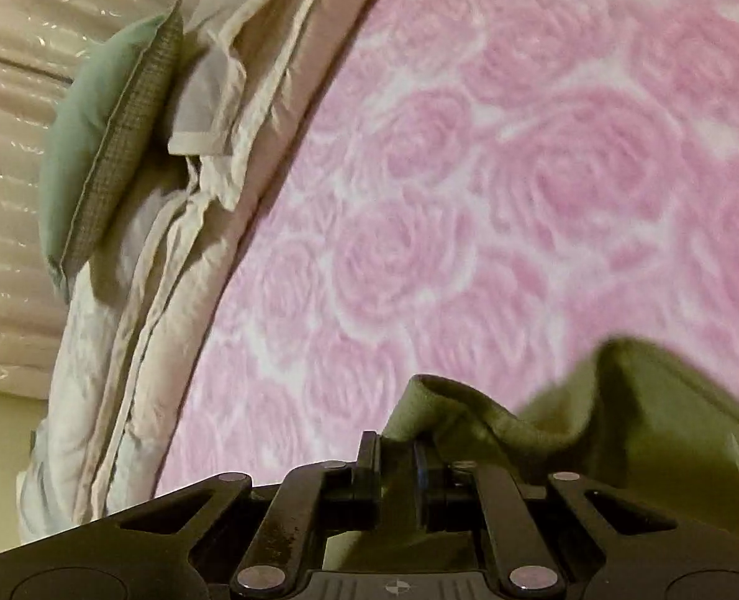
From where this photo was taken, how far away is the blanket at pixel column 554, row 151?
11.1 inches
Let me know the depth of the pale green cushion at pixel column 87, row 139.
19.3 inches
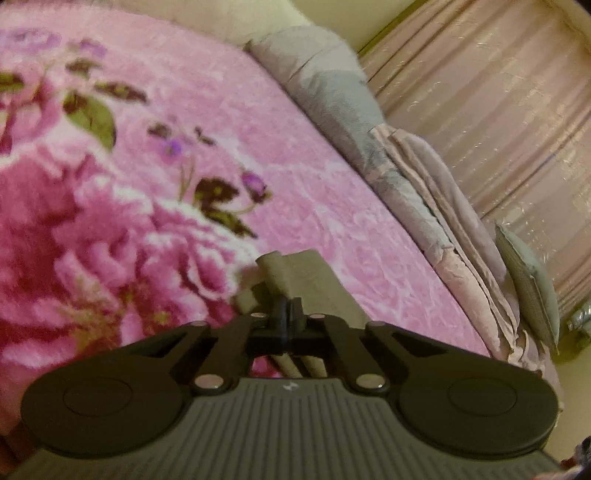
From where this photo was taken, how far away is the pink floral blanket at pixel column 258, row 129?
15.4 inches
Let me know the depth of the spot at column 403, row 206.
24.8 inches
